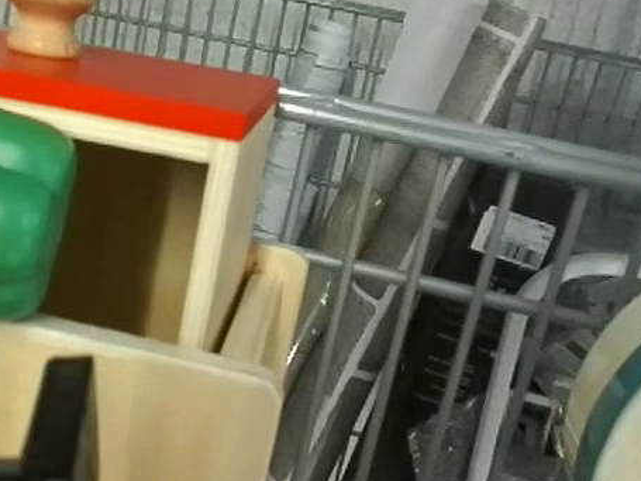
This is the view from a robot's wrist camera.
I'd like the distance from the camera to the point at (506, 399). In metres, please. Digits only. 0.803
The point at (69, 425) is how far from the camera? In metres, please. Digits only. 0.128
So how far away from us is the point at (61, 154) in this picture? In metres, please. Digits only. 0.199
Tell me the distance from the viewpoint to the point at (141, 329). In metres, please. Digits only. 0.240
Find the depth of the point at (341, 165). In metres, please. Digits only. 0.892
